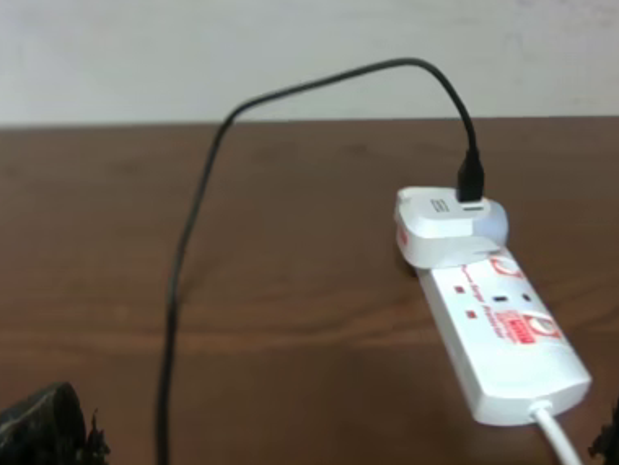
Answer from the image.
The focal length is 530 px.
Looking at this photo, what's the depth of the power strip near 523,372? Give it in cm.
27.3cm
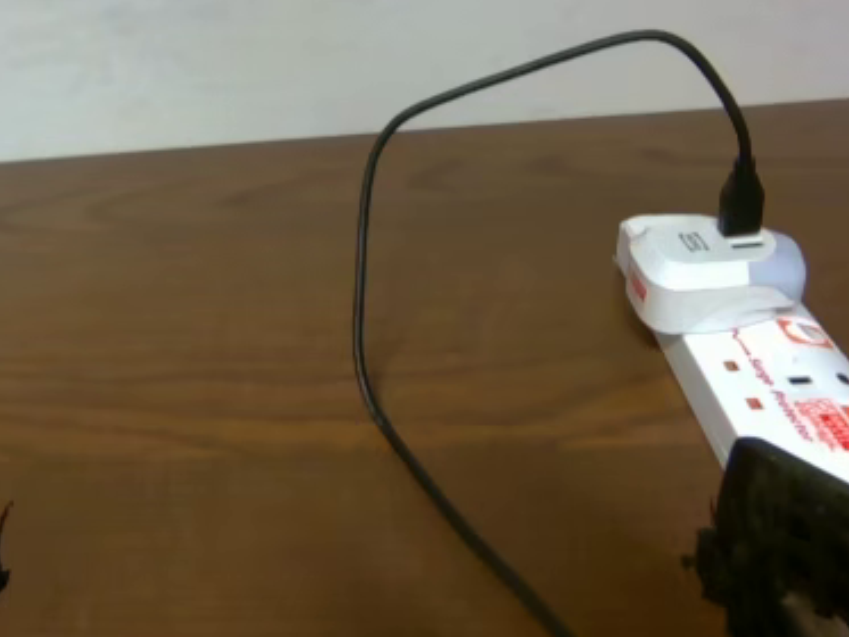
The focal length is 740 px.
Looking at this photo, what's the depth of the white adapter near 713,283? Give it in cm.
31.5cm
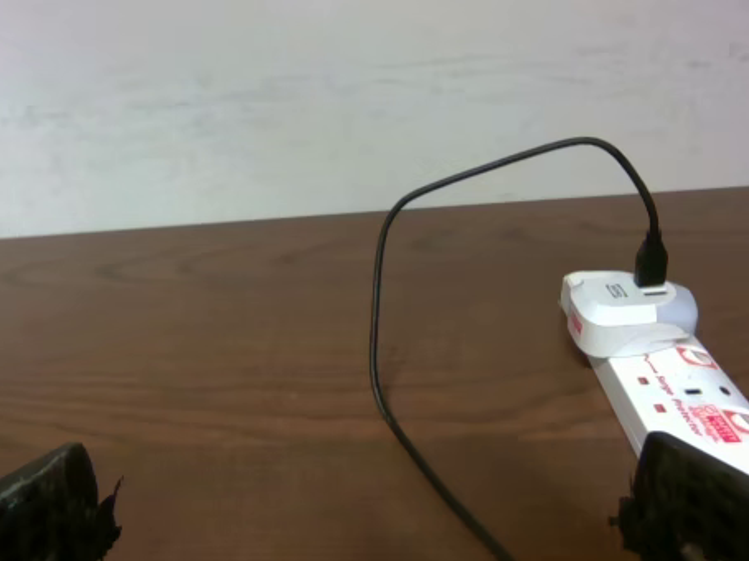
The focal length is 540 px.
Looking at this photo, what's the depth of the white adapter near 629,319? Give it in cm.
31.6cm
